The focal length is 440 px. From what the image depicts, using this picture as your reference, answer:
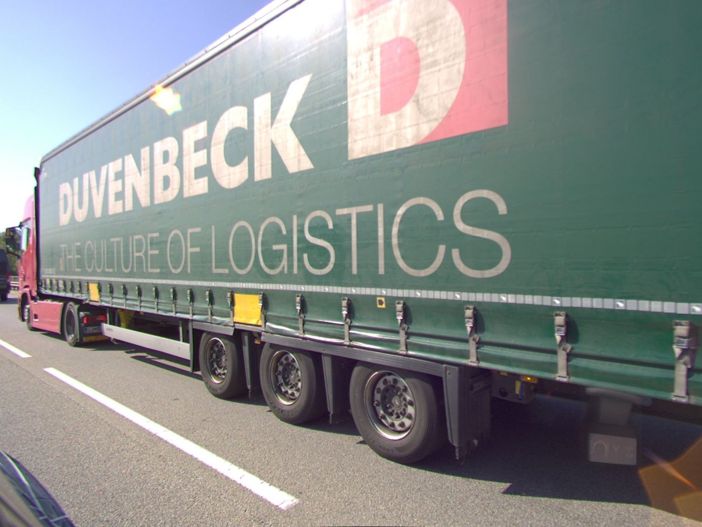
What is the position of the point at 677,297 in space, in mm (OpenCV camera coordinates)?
(1540, 155, 1997)

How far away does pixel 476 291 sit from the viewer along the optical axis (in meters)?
2.69

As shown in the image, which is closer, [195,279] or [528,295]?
[528,295]

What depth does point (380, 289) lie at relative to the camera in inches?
127

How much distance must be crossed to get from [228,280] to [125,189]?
3209mm

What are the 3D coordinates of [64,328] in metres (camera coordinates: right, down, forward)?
(-5.91, 1.30, 9.35)

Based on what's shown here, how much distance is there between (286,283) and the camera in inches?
161

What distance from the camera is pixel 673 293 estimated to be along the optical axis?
2.01 metres

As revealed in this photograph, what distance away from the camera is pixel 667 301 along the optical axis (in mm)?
2018

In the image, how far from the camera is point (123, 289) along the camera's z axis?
6691mm

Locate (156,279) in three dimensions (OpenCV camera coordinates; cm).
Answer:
(-265, 21, 613)

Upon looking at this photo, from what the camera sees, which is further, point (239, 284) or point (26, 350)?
point (26, 350)

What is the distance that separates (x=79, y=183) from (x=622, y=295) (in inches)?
359

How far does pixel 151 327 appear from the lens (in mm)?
8344

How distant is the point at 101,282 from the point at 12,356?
211 centimetres

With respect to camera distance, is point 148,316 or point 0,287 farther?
point 0,287

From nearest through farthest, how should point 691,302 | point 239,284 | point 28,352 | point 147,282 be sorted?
point 691,302, point 239,284, point 147,282, point 28,352

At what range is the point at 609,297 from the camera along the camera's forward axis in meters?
2.18

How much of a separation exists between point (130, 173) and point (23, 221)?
25.1 feet

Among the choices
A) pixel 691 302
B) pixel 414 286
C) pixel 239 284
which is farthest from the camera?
pixel 239 284

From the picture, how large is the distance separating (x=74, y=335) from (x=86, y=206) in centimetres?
263

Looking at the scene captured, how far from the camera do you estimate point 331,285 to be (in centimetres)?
359

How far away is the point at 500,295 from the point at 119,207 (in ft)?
20.6
